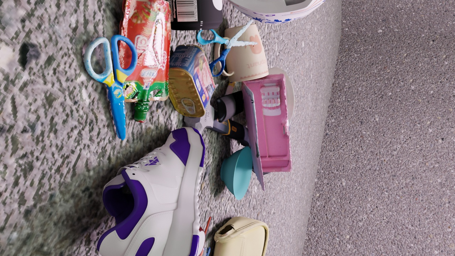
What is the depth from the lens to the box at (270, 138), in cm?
69.3
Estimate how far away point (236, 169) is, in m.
0.717
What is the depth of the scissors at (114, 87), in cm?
37.5
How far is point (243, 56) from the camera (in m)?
0.609
